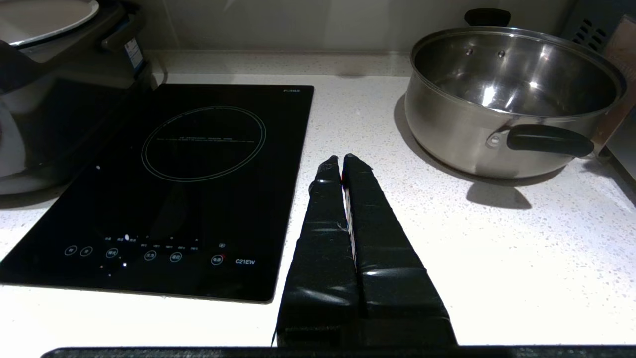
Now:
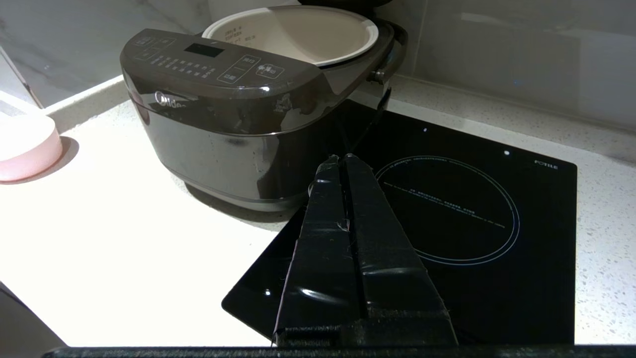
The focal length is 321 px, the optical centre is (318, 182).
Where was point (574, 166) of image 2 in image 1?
[312, 87]
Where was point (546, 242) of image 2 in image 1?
[284, 142]
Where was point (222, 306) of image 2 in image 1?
out of view
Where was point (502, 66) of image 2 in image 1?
[241, 23]
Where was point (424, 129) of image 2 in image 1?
[193, 89]
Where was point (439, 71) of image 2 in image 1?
[199, 39]
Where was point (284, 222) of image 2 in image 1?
[56, 195]
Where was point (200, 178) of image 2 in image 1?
out of view
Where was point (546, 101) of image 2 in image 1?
[284, 43]
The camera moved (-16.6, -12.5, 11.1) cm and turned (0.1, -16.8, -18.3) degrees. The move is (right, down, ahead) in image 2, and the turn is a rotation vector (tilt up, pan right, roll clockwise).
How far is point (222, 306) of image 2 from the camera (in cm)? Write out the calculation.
In image 1: out of view, so can't triangulate
Depth ~ 33.9 cm
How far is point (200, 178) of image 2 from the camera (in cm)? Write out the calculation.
In image 1: out of view, so can't triangulate
Depth ~ 38.3 cm
